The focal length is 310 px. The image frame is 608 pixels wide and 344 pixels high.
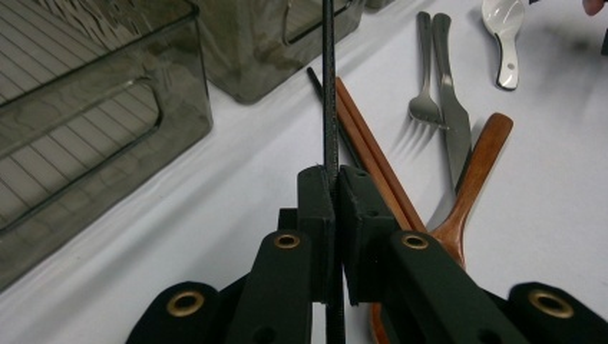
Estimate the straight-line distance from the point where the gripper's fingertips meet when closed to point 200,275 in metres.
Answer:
0.08

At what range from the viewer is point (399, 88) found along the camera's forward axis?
24.9 cm

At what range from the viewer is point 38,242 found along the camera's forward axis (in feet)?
0.44

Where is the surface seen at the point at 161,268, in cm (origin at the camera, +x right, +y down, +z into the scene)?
(-7.0, 4.8, 15.1)

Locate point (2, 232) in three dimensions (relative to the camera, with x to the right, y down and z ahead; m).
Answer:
(-0.116, 0.024, 0.119)

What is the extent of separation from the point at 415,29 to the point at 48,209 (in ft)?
1.04

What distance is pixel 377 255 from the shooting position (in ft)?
0.25

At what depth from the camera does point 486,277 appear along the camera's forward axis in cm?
17.0

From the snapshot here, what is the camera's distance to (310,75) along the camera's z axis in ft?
0.79

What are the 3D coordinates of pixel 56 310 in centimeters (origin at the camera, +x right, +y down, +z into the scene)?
(-10.9, 6.1, 13.6)

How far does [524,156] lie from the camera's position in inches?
8.83

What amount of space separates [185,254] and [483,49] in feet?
1.03

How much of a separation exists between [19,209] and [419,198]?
0.714 feet

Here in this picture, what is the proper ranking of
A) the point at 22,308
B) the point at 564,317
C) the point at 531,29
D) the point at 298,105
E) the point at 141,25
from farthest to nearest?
the point at 531,29 → the point at 298,105 → the point at 141,25 → the point at 22,308 → the point at 564,317

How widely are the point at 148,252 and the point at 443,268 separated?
0.14 metres

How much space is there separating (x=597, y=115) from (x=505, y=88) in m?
0.08

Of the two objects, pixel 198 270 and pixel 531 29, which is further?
pixel 531 29

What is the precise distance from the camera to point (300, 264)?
6.3 cm

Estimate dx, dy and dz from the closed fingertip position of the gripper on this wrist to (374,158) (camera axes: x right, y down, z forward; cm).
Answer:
(3.4, -1.6, 7.9)

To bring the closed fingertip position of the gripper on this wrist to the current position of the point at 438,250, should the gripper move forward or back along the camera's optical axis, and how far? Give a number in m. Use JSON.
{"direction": "back", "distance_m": 0.046}

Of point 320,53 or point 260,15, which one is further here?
point 320,53

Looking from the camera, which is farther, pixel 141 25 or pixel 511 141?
pixel 511 141

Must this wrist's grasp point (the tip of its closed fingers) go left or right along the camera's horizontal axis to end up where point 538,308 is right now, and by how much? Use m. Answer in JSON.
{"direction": "right", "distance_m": 0.031}

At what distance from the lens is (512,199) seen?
0.20 meters

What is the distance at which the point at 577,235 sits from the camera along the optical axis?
0.630 ft

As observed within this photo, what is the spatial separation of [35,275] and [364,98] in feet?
0.72

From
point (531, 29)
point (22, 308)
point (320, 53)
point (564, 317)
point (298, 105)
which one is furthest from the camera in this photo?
point (531, 29)
